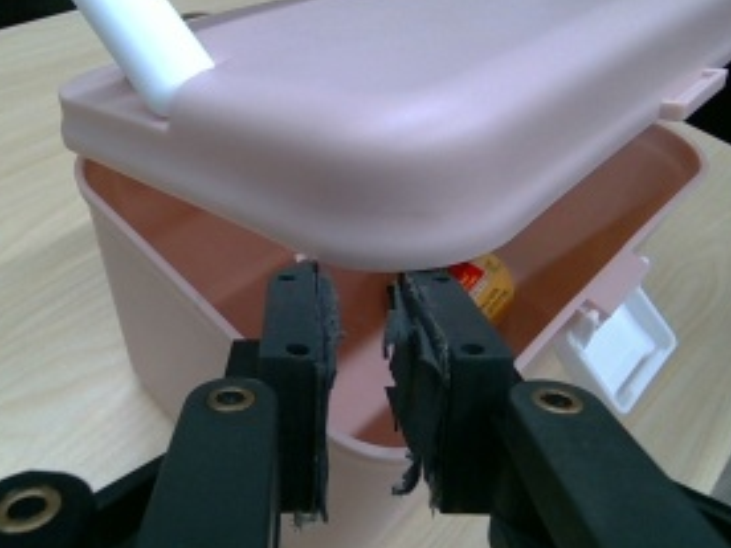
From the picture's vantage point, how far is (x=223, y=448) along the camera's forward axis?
0.06m

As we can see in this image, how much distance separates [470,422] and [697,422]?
298mm

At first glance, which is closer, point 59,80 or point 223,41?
point 223,41

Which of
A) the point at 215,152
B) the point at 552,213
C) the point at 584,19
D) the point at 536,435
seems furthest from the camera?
the point at 552,213

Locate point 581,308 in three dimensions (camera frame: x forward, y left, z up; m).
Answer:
(0.188, -0.067, -0.011)

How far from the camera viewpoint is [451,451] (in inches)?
3.10

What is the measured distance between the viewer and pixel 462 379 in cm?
7.7

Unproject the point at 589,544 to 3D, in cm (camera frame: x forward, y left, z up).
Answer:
(5.3, -2.0, -2.4)

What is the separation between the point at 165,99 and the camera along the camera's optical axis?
0.418 ft

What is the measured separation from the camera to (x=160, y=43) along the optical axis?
12.3 cm

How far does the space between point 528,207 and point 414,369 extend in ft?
0.14

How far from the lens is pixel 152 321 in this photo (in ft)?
0.68

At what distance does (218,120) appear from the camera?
112mm

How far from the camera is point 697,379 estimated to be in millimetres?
340

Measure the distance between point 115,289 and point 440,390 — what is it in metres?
0.18

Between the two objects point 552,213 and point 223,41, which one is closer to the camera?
point 223,41

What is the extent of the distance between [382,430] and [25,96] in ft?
1.20

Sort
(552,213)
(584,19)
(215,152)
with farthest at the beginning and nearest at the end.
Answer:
(552,213) → (584,19) → (215,152)

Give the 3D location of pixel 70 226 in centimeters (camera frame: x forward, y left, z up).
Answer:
(33.5, 18.0, 2.9)

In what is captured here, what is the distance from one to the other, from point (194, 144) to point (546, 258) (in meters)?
0.25

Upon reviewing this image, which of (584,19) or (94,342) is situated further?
(94,342)

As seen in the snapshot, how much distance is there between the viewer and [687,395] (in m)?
0.33
